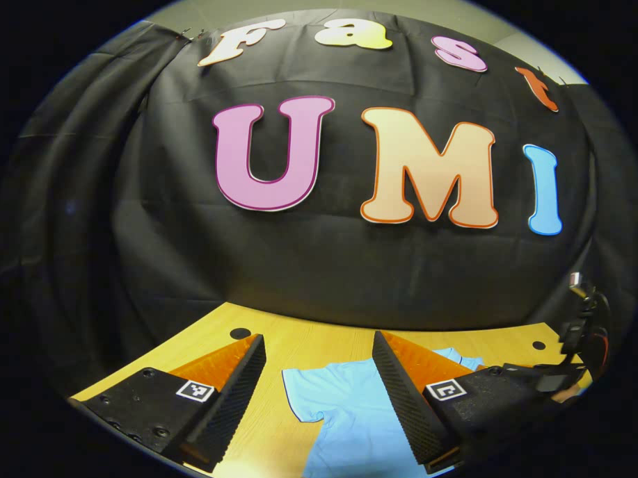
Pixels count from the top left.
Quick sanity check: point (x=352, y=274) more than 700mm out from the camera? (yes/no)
No.
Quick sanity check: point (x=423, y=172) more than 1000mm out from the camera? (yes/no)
No.
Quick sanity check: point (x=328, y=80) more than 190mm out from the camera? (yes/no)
Yes.
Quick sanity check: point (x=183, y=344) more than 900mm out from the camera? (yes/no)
No.
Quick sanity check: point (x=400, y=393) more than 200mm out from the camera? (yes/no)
No.
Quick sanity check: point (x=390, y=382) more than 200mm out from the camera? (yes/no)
No.
